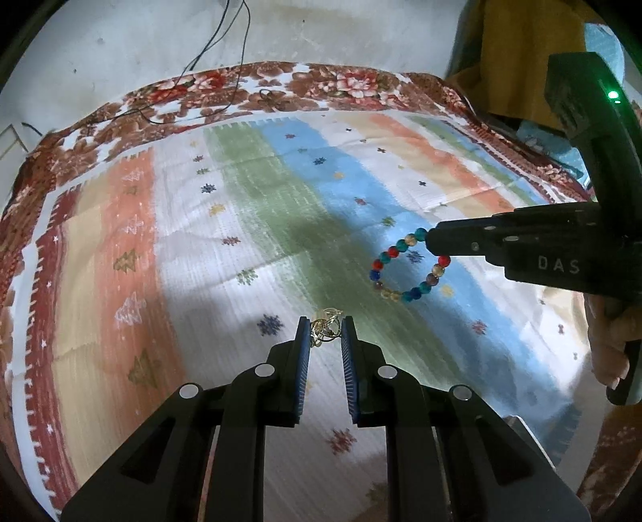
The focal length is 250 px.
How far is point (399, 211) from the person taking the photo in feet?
1.131

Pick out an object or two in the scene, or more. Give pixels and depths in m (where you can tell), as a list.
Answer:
- striped cloth (193, 257): 0.244 m
- beaded bracelet (406, 270)

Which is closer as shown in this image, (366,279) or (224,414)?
(224,414)

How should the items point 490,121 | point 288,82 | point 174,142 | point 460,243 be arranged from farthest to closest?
1. point 490,121
2. point 288,82
3. point 174,142
4. point 460,243

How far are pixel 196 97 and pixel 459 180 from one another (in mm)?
754

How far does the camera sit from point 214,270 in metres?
0.240

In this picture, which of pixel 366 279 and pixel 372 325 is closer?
pixel 372 325

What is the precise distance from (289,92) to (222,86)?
0.754 ft

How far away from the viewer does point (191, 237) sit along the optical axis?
262 mm

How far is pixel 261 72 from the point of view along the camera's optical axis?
2.117 ft

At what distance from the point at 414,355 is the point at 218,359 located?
17.9 centimetres

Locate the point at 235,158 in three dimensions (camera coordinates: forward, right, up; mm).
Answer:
(378, -154, 184)

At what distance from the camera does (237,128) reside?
0.450 meters

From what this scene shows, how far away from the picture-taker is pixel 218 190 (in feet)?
1.052

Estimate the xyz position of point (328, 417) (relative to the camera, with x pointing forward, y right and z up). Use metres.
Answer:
(0.171, 0.003, -0.121)

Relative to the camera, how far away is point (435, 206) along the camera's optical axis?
0.368 meters

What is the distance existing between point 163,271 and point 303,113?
52.4 centimetres

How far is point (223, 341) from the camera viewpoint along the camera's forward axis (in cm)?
19.8
